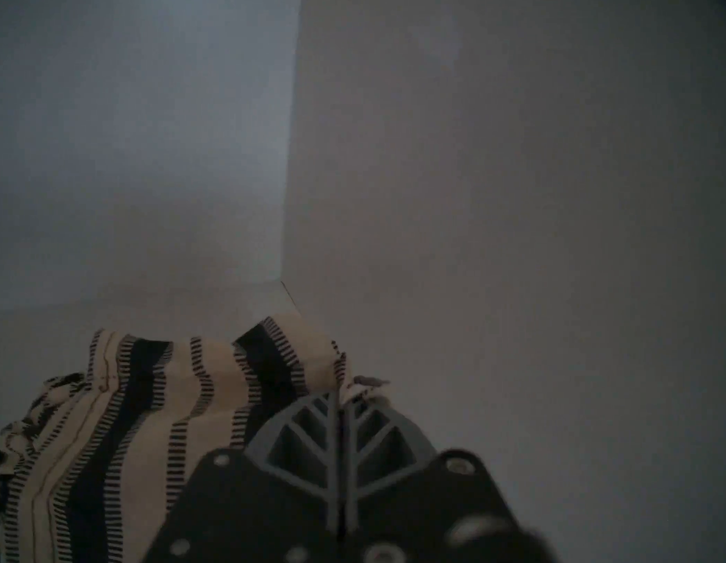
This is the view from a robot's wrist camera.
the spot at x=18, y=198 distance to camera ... 0.289 metres
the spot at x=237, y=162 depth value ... 0.394 metres
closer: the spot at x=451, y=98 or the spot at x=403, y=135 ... the spot at x=451, y=98
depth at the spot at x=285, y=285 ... 0.485 metres
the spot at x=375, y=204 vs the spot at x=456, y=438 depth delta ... 0.062 metres
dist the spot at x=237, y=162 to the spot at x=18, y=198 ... 0.249 metres
